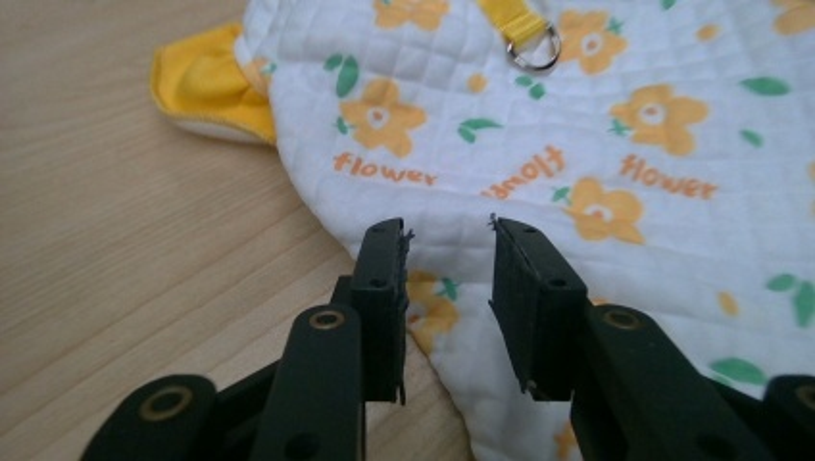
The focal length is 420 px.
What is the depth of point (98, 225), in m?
0.140
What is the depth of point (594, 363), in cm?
6.5
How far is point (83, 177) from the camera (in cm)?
14.9
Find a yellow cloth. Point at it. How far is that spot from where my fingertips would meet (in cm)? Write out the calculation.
Where the fingertips would meet: pixel (443, 258), depth ≈ 11.4 cm
Yellow cloth: pixel (204, 93), depth ≈ 14.8 cm
Forward = object depth - fingertip depth = 14.8 - 11.4 = 3.4 cm
Right of the fingertips ≈ -8.2 cm
Down from the fingertips ≈ -5.7 cm
Straight-line distance = √(forward² + right² + down²) = √(3.4² + (-8.2)² + (-5.7)²) = 10.5 cm
